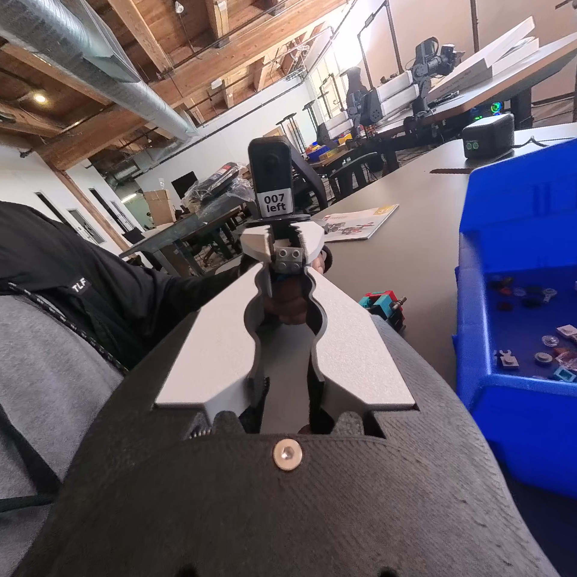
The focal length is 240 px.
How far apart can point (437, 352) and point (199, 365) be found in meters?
0.203

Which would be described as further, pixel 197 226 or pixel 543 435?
pixel 197 226

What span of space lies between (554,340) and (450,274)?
115 mm

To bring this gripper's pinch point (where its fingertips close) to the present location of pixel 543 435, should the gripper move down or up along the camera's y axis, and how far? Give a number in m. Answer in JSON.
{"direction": "down", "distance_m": 0.066}

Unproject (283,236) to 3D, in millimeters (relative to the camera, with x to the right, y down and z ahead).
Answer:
(-5, -54, 252)

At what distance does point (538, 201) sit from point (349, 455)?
0.264 metres

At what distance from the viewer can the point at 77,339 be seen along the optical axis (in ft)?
0.921

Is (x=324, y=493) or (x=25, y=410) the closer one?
(x=324, y=493)

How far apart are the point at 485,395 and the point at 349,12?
279.20 inches

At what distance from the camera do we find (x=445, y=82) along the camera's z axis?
1330mm

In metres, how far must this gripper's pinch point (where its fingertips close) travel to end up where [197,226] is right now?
1.947

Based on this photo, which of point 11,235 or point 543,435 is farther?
point 11,235

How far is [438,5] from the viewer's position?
11.027 ft

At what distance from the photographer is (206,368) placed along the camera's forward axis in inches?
2.85

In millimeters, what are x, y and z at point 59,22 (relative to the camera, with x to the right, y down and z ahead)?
(-1730, -2012, 1832)

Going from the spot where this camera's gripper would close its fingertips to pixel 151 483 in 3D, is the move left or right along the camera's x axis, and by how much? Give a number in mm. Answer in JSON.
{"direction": "left", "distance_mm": 25}

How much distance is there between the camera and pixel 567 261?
20.8cm

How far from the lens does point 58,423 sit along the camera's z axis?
8.65 inches

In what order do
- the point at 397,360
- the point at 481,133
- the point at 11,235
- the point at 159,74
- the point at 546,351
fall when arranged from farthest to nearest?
the point at 159,74 → the point at 481,133 → the point at 11,235 → the point at 546,351 → the point at 397,360

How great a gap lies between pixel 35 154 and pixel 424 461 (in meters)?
6.407

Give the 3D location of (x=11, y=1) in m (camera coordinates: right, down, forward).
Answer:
(-1.744, -1.803, 1.523)

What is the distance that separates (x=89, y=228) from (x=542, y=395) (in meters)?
5.864

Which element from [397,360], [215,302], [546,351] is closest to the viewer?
[397,360]

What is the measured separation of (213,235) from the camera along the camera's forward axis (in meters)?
2.657

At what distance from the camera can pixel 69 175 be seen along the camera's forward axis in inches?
181.80

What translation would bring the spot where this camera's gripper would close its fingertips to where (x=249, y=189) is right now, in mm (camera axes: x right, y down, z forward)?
(-294, -739, 1685)

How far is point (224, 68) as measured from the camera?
4530mm
